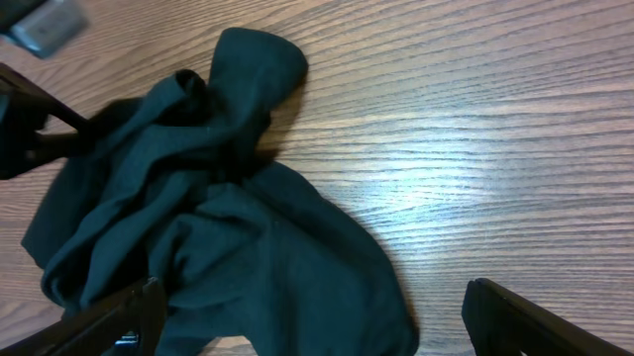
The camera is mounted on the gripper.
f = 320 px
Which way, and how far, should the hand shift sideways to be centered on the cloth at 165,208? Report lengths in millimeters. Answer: left: 114 mm
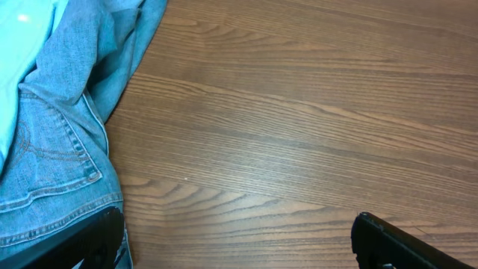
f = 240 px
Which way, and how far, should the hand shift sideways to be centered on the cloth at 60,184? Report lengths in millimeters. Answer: left: 212 mm
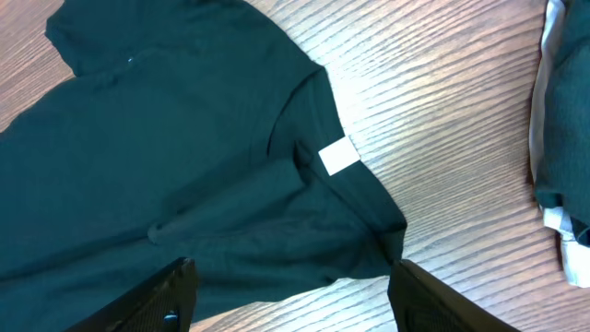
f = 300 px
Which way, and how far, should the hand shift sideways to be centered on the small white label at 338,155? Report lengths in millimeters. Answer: right: 45 mm
